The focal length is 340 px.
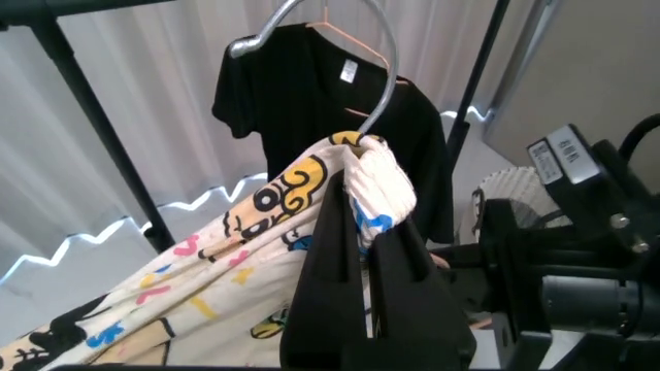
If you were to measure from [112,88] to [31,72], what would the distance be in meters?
0.20

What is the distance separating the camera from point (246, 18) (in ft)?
3.54

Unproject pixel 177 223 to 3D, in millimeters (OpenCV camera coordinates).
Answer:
(-653, 155, 1460)

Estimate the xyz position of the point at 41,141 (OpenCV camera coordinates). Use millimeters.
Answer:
(-912, -148, 1055)

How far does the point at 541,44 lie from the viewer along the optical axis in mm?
1409

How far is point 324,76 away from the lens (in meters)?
0.55

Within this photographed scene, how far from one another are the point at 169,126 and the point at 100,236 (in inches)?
22.88

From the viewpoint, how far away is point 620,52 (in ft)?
3.89

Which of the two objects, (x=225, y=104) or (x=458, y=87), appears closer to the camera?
(x=225, y=104)

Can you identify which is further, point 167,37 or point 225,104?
point 167,37

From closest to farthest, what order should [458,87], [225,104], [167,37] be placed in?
[225,104] → [167,37] → [458,87]

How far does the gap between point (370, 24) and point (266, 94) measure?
2.801 feet

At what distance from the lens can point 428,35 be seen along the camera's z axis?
1449mm

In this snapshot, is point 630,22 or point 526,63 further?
point 526,63

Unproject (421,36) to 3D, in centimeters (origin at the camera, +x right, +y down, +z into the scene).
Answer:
(40.6, -65.2, 142.9)

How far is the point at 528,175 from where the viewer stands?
1157 mm

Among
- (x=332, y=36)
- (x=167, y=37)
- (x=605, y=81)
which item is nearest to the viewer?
(x=332, y=36)

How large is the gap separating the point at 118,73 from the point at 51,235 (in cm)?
72.8

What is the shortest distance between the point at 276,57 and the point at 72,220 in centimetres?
121.1

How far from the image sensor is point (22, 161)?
1.06 meters

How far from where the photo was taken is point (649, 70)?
3.732ft

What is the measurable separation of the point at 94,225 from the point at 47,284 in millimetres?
261

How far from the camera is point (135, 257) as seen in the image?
4.419ft
